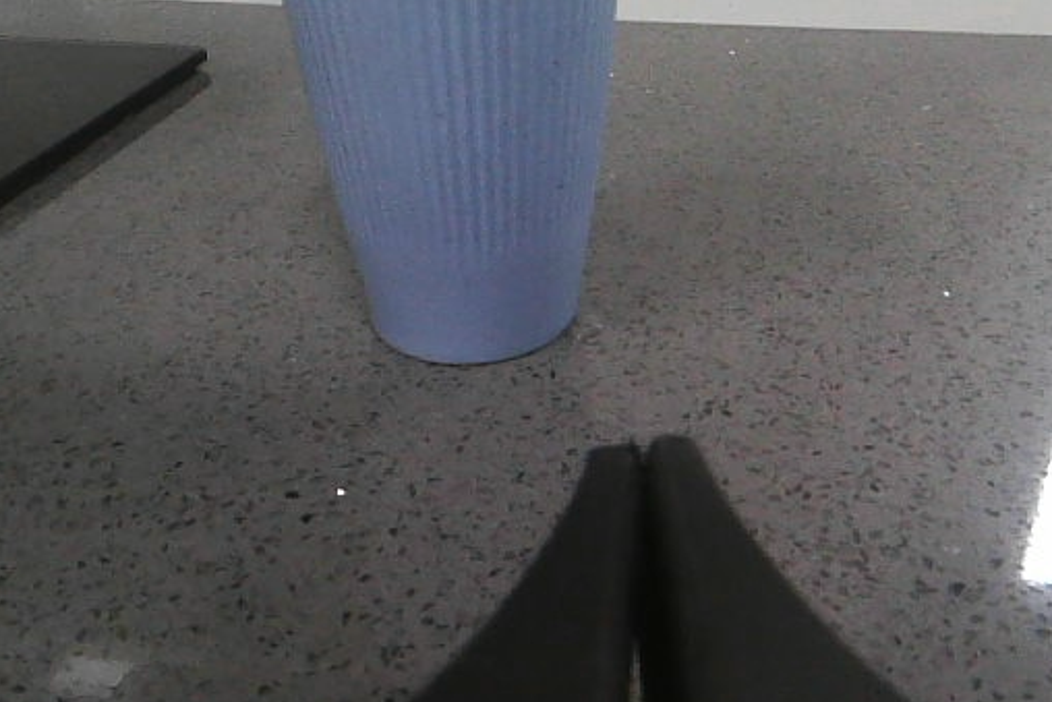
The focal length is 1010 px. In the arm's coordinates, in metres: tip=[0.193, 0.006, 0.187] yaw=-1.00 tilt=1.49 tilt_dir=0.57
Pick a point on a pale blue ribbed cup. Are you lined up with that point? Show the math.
Pale blue ribbed cup: pixel (456, 119)
Where the gripper would land if it went straight down: below the picture
Error right in the picture ≈ -0.041 m
Error up in the picture ≈ 0.118 m
Picture right, in the arm's axes = (cos(yaw), sin(yaw)) = (cos(-1.00), sin(-1.00)) = (0.540, -0.841)
Picture up, in the arm's axes = (-sin(yaw), cos(yaw)) = (0.841, 0.540)
Move = error right × picture right + error up × picture up = -0.041 × (0.540, -0.841) + 0.118 × (0.841, 0.540) = (0.077, 0.098) m
Goal = tip + move = (0.193, 0.006) + (0.077, 0.098) = (0.270, 0.104) m
Distance to move = √(0.077² + 0.098²) = 0.125 m
Lined up (within 0.02 m)? 0.125 ≥ 0.02, so no
